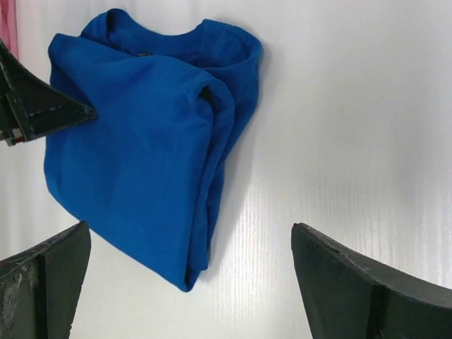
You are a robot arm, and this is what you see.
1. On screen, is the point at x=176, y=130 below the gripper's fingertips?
no
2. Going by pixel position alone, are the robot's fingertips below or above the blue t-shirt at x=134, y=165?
below
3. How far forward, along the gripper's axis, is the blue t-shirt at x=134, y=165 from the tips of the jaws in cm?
15.2
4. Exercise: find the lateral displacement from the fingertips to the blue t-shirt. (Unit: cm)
6.1 to the left
